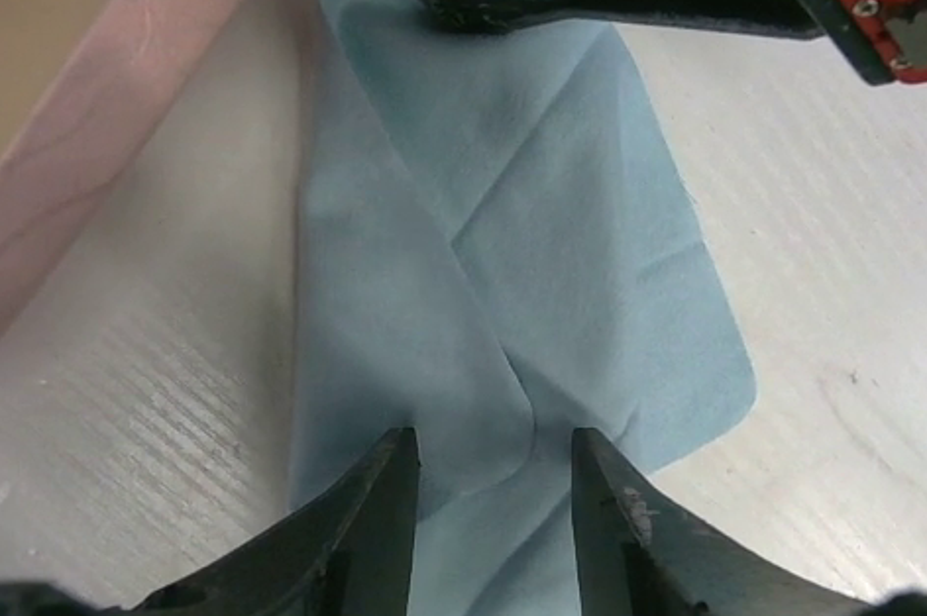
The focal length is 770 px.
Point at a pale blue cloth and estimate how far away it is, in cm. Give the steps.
Pixel: (511, 269)
Opposite edges: (297, 340), (746, 356)
Apparent size = sqrt((746 - 297)**2 + (356 - 340)**2) = 449 px
Physical size ~ 9.4 cm
Distance = focal length * physical size / apparent size = 770 * 9.4 / 449 = 16.1 cm
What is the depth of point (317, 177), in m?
0.14
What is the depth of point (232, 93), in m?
0.14
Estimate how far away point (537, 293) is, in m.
0.15
